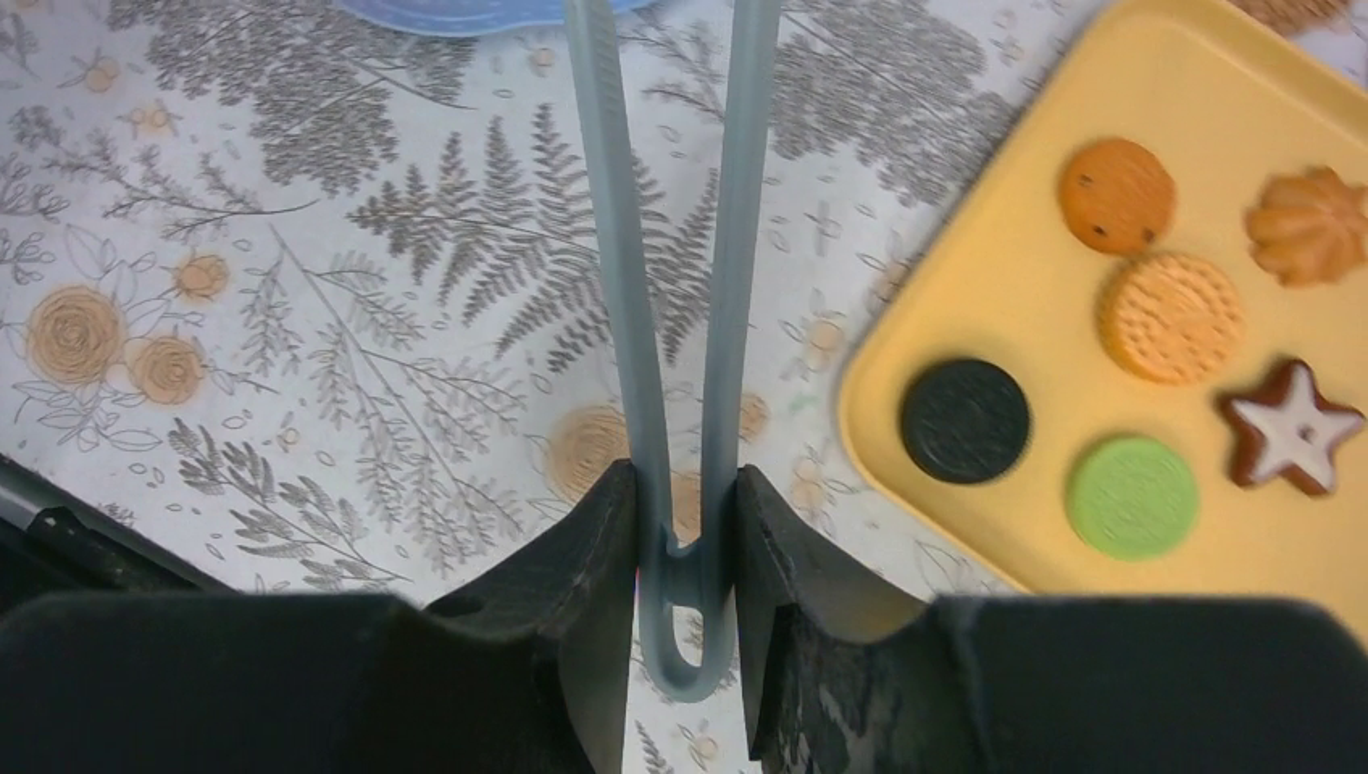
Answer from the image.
1. What is the camera-relative position of the green biscuit, in mm, with the axes x right, y down, z forward?
(160, 32, 251)
